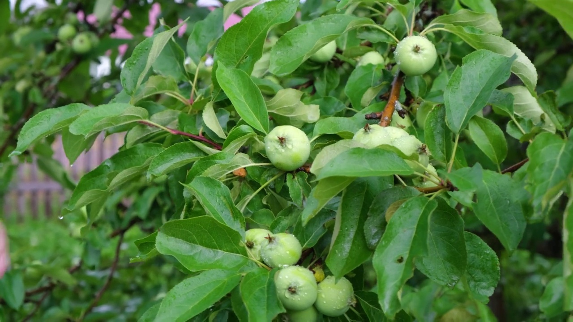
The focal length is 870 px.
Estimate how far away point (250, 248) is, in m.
0.618
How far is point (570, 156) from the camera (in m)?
0.552
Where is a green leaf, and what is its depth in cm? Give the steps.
Pixel: (400, 251)
Edge pixels: (382, 309), (420, 196)
Size in the image = √((420 - 382)² + (309 - 196)²) = 119 px
Physical size ≈ 7.6 cm
Depth = focal length × physical size / size in the image = 870 × 7.6 / 119 = 55.6 cm
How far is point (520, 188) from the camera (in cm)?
58.3
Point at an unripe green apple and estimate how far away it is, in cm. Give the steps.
Pixel: (287, 147)
Edge pixels: (269, 132), (304, 162)
Size in the image = √((304 - 269)² + (162 - 132)²) = 46 px
Physical size ≈ 3.3 cm
Depth = focal length × physical size / size in the image = 870 × 3.3 / 46 = 62.4 cm
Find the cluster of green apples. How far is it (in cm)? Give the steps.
Pixel: (298, 278)
Edge pixels: (247, 230), (340, 315)
Size in the image = √((340 - 247)² + (315 - 230)²) = 126 px
Physical size ≈ 8.6 cm
Depth = focal length × physical size / size in the image = 870 × 8.6 / 126 = 59.4 cm
